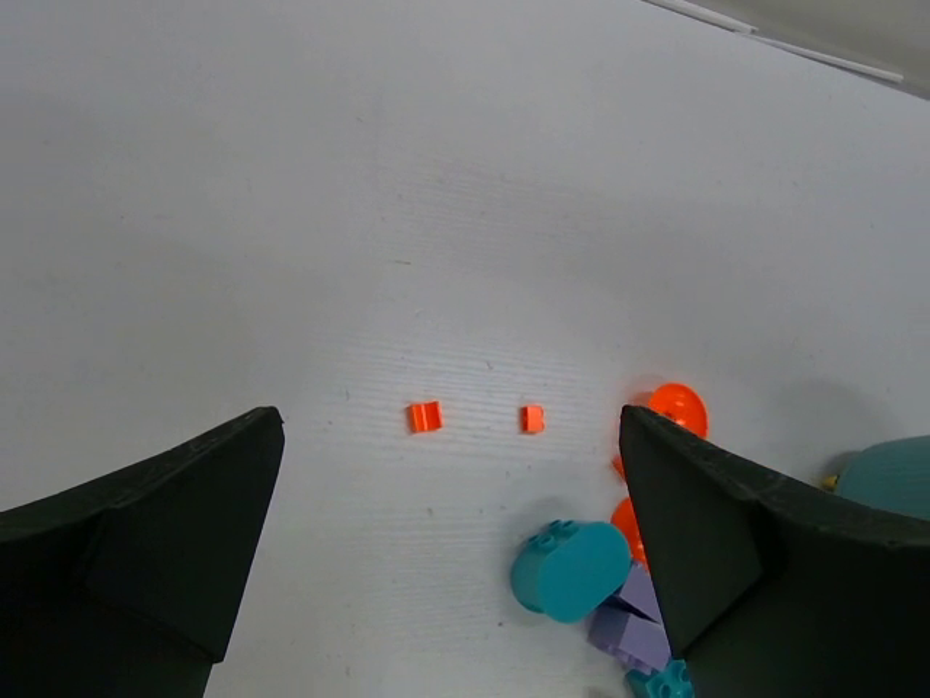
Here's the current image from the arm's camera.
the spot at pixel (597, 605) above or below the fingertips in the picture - Below.
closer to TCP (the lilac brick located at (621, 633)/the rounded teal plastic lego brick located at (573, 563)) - The rounded teal plastic lego brick.
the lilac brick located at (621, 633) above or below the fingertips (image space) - Below.
